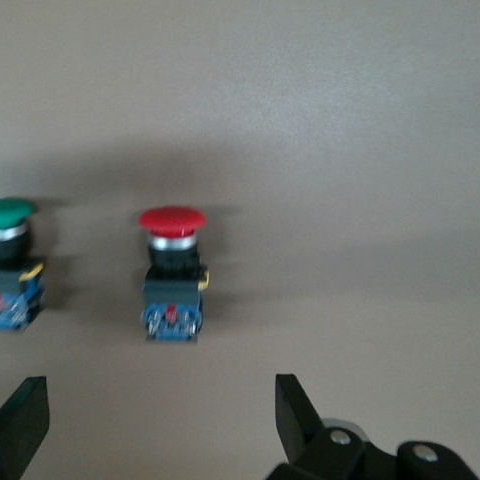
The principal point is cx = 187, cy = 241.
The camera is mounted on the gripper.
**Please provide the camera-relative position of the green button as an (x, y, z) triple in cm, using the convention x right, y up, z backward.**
[-11.0, 1.6, -22.8]

